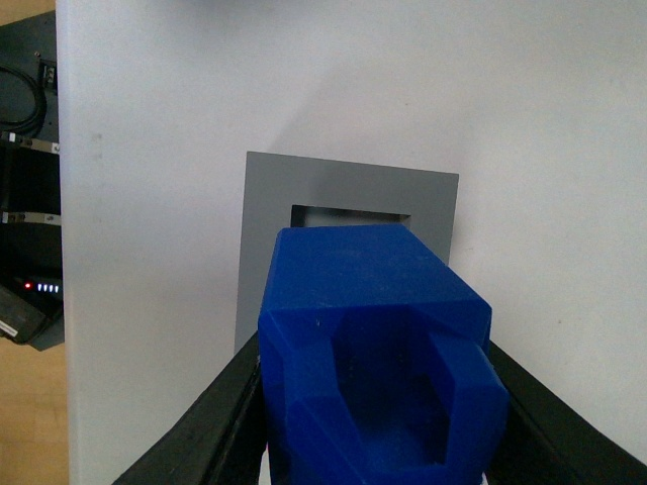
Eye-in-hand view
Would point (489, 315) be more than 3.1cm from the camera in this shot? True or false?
True.
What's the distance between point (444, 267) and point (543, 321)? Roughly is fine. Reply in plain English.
That's roughly 24cm.
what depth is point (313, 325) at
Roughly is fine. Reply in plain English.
Estimated at 7cm.
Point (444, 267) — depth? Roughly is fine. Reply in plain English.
Its depth is about 9cm.
